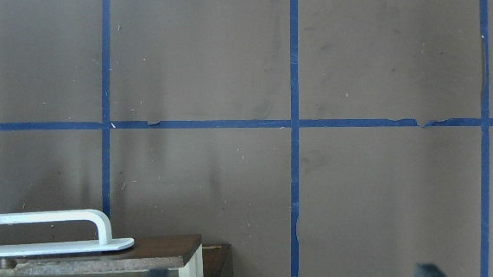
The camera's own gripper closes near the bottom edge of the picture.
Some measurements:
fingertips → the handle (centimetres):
29.8
